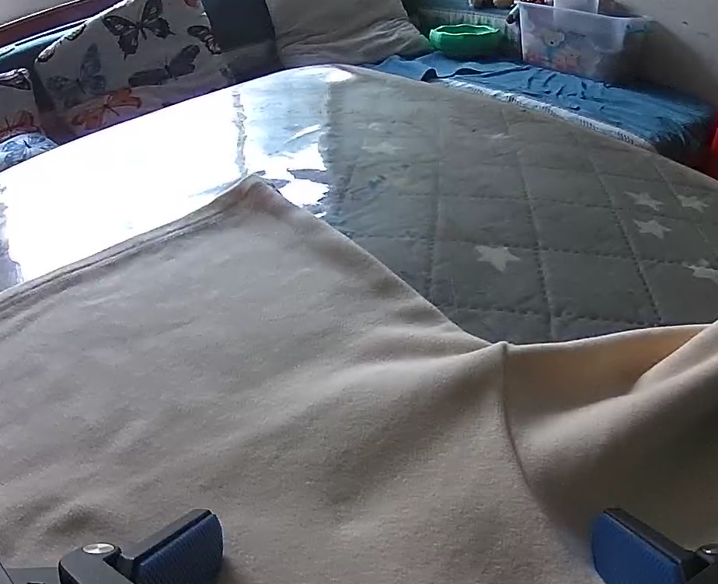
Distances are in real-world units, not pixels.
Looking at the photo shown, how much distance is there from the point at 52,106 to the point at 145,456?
183.1cm

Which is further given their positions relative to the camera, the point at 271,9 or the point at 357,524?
the point at 271,9

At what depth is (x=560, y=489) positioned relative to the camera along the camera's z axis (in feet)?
0.497

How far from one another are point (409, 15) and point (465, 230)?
2320mm

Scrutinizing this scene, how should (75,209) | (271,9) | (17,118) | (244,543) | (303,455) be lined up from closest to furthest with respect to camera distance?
(244,543), (303,455), (75,209), (17,118), (271,9)

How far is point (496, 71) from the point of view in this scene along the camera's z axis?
182.0cm

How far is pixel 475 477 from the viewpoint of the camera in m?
0.158

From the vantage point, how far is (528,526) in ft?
0.464

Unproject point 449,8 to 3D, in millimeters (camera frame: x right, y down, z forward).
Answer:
(351, -1203, 2210)

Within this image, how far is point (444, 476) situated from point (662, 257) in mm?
186

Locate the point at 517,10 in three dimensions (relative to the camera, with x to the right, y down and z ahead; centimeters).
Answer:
(54.8, -104.7, 188.2)

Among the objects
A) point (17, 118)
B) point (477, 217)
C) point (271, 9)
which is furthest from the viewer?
point (271, 9)

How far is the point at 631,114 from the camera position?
57.44 inches

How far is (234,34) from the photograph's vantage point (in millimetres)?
1977

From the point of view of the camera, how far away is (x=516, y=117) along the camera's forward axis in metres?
0.454

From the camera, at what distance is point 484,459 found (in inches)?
6.35

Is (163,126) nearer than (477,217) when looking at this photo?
No

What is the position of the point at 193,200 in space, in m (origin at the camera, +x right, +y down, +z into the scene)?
(-0.104, -0.059, 0.352)

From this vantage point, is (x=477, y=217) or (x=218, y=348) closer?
(x=218, y=348)

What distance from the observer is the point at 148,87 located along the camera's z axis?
1731 millimetres

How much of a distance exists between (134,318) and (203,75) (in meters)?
1.808

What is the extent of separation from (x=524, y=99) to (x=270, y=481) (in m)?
1.579

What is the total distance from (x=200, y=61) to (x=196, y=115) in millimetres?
1502
